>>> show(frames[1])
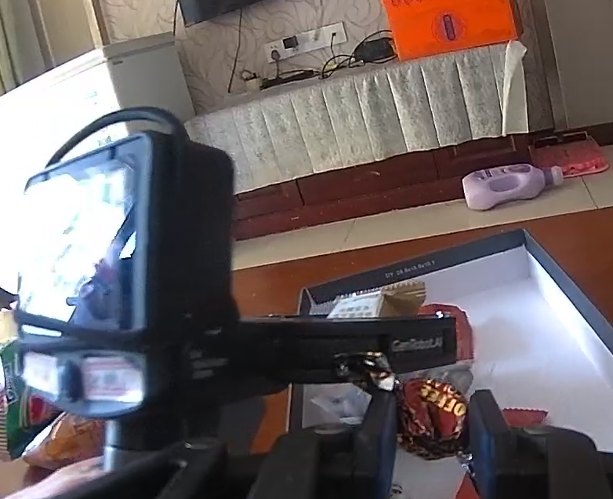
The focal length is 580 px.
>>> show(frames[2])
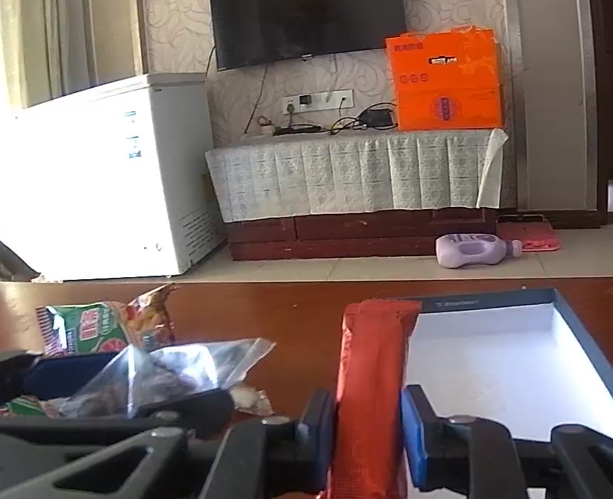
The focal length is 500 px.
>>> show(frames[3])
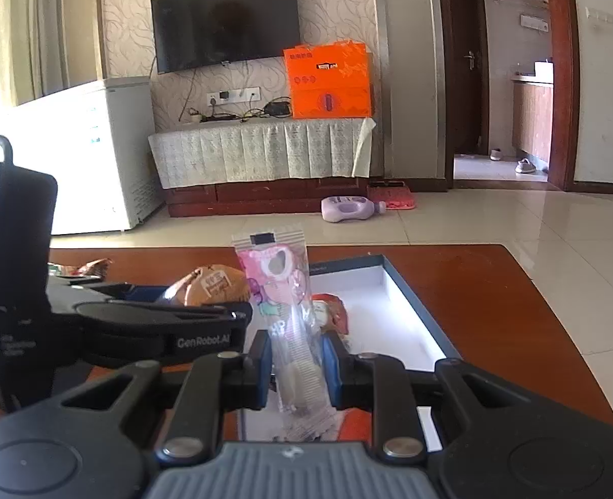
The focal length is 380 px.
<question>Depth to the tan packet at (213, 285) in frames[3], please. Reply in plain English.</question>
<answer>Somewhere near 0.23 m.</answer>
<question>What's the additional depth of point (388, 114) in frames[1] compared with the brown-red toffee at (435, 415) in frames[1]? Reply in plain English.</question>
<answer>Roughly 1.73 m.</answer>
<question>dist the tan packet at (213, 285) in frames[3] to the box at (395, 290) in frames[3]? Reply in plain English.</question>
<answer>They're about 0.22 m apart.</answer>
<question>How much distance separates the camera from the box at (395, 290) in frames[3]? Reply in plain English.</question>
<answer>I'd say 0.40 m.</answer>
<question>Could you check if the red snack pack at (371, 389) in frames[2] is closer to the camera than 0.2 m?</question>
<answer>yes</answer>
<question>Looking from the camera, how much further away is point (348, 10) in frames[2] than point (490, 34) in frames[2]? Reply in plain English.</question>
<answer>My estimate is 0.51 m.</answer>
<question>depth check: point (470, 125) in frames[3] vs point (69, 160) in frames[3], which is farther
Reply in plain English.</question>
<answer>Point (470, 125) in frames[3] is farther.</answer>
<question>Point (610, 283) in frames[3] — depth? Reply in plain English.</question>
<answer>Its depth is about 1.13 m.</answer>
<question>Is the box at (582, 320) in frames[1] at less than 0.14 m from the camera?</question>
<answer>no</answer>
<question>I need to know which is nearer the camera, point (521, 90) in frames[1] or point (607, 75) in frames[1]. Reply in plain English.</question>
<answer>That's point (521, 90) in frames[1].</answer>
